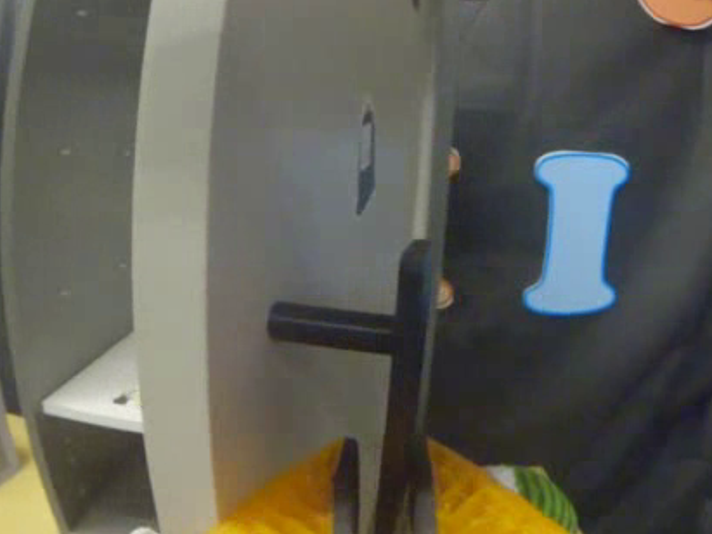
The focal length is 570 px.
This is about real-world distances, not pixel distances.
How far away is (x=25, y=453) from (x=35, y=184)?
2.233 feet

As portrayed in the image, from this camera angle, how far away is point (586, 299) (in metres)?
0.884

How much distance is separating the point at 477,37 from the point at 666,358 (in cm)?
71.3

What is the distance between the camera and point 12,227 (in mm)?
424

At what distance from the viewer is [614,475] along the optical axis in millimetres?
979

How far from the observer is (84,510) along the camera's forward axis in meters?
0.566

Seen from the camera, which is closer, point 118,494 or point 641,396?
point 118,494

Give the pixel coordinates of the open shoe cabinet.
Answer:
[73,198]

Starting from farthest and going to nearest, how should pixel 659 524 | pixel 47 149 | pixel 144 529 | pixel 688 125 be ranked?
pixel 659 524
pixel 688 125
pixel 144 529
pixel 47 149

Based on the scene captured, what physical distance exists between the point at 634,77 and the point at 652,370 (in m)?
0.583

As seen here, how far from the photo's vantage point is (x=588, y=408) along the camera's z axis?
3.071 feet

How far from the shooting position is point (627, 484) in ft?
3.283

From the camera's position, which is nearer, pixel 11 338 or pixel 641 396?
pixel 11 338

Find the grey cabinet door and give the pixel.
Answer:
(279, 146)

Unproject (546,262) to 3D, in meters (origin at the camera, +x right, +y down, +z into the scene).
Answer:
(0.308, -0.005, 0.884)

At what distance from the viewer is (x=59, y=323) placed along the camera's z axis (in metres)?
0.518

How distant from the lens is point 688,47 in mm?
754

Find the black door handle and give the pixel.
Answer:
(402, 363)

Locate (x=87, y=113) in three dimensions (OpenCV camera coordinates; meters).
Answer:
(-0.262, -0.164, 0.488)

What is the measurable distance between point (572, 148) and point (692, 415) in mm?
647
